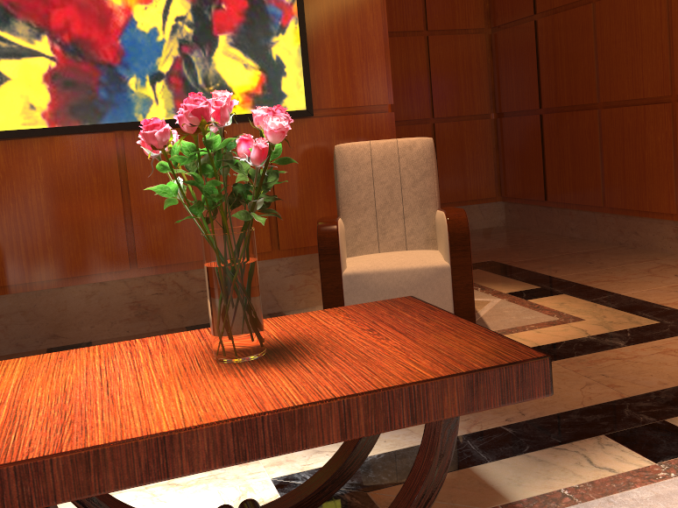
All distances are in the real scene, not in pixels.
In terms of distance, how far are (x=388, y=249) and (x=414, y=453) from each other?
1759mm

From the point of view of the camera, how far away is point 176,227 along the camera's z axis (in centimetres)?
435

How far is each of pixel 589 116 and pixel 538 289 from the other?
1.98 m

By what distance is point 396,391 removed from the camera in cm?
148

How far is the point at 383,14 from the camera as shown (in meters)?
4.58

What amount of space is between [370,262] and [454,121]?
12.2ft

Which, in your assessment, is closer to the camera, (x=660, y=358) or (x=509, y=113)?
(x=660, y=358)

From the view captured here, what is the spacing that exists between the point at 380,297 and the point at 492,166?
3.95 m

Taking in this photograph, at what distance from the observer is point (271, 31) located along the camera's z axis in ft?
14.2

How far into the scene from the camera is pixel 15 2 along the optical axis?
3908 mm

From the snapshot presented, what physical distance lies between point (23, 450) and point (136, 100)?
3082 millimetres

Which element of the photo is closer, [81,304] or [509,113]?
[81,304]

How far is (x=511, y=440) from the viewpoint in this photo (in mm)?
2497

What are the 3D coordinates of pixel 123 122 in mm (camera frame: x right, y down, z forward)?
(-1143, -703, 4140)

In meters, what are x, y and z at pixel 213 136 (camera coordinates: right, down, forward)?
(-0.28, -0.26, 1.70)

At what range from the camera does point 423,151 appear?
13.5 feet

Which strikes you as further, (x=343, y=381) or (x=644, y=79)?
(x=644, y=79)

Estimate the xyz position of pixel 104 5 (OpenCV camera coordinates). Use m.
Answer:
(-1.23, -1.30, 4.04)

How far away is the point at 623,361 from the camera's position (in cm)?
316

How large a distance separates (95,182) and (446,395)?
3.15 meters

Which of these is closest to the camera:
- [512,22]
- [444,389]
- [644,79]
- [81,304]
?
[444,389]

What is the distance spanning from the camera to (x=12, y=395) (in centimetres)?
165

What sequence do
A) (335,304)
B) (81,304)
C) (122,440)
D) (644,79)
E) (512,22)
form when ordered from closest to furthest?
(122,440) → (335,304) → (81,304) → (644,79) → (512,22)
